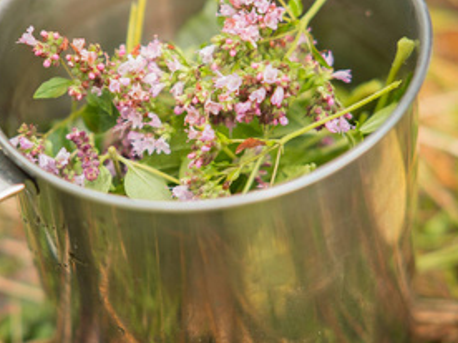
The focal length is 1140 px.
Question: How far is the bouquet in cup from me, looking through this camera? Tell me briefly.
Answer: About 7.3 in from the camera.

